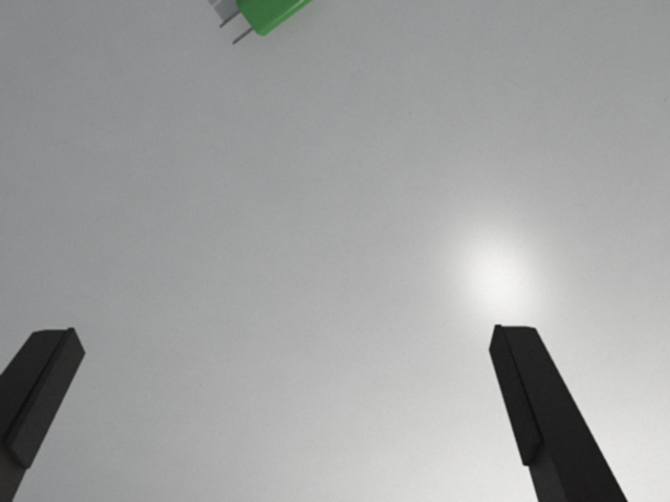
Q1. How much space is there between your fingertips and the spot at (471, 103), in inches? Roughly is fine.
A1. Around 13 in, I'd say.

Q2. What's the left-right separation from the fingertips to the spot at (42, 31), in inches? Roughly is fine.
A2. Best guess: 7 in to the left.

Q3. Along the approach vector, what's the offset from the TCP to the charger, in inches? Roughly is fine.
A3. Estimated 11 in.

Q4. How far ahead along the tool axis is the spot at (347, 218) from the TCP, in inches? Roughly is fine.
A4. About 12 in, forward only.

